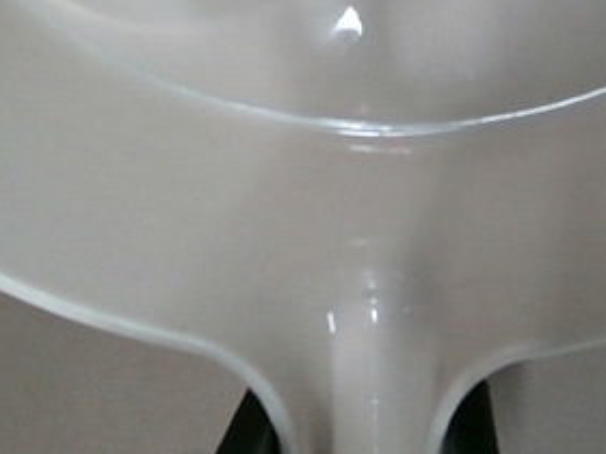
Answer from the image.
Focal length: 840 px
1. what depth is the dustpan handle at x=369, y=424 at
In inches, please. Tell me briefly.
Around 6.0 in.
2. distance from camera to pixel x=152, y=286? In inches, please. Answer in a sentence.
The depth is 6.4 in.
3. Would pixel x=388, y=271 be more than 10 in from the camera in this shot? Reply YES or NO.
NO
